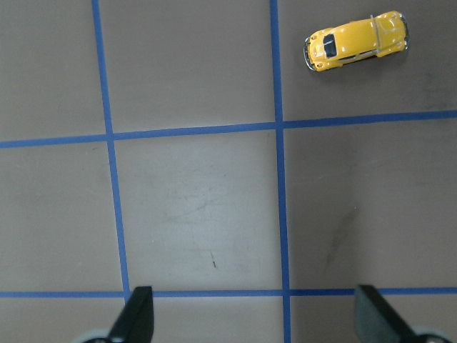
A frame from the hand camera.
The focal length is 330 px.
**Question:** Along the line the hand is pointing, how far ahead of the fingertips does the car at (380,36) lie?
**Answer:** Around 9.8 inches to go.

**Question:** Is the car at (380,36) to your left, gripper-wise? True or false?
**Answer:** False.

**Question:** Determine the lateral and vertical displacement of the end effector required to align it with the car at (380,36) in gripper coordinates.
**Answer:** Shift 6.5 inches to the right and 7.6 inches up.

